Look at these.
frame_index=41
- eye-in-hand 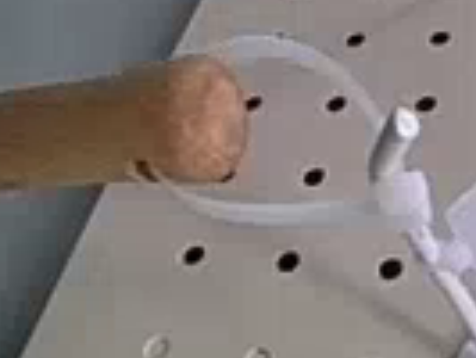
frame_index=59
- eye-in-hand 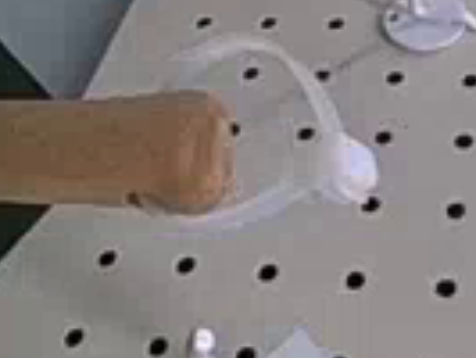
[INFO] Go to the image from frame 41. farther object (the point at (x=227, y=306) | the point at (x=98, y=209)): point at (x=98, y=209)
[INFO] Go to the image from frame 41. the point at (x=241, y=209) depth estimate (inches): 8.8
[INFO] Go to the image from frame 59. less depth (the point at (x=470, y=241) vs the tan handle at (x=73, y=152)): tan handle at (x=73, y=152)
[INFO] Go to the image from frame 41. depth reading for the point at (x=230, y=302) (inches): 8.3
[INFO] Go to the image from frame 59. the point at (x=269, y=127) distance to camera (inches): 11.5
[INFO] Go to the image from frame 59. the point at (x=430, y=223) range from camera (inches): 9.8
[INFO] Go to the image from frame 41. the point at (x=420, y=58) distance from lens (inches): 9.6
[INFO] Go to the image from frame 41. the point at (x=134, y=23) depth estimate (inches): 14.0
